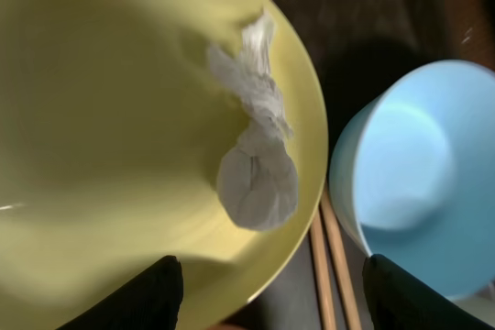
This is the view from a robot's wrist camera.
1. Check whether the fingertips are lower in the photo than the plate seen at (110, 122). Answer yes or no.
Yes.
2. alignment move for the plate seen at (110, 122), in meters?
Left by 0.078m / up by 0.027m.
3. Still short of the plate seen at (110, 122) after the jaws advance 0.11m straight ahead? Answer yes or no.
No.
